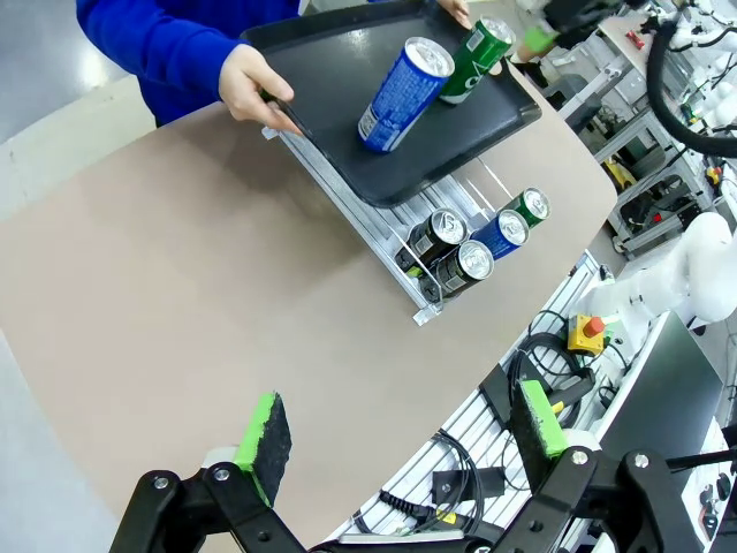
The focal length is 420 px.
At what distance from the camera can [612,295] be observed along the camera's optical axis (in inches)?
33.84

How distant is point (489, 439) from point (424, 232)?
0.451 m

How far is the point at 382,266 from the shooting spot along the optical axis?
0.600 m

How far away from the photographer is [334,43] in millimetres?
527

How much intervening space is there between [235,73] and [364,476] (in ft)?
1.663

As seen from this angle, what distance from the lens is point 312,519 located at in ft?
1.481

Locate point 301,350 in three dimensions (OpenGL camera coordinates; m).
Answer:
(-0.084, -0.087, -0.519)

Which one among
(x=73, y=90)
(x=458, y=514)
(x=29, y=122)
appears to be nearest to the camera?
(x=458, y=514)

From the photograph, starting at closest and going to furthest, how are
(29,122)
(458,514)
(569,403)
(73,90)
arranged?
(458,514)
(569,403)
(29,122)
(73,90)

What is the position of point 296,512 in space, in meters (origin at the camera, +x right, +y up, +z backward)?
(-0.086, -0.279, -0.448)

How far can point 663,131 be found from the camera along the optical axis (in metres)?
1.474

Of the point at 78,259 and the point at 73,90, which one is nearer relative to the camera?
the point at 78,259

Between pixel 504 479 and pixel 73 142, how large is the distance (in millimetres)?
1811

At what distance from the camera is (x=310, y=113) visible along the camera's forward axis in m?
0.477

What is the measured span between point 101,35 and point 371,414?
67.5 cm

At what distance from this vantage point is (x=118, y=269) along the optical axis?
1.530ft

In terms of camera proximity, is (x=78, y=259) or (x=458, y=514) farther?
(x=458, y=514)

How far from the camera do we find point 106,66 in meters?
1.465

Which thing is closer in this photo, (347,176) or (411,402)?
(347,176)

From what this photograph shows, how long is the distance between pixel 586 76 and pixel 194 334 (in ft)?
10.667

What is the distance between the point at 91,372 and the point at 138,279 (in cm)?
13.3

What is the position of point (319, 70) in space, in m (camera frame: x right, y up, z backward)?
(-0.064, 0.279, -0.503)

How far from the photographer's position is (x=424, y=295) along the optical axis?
595 millimetres
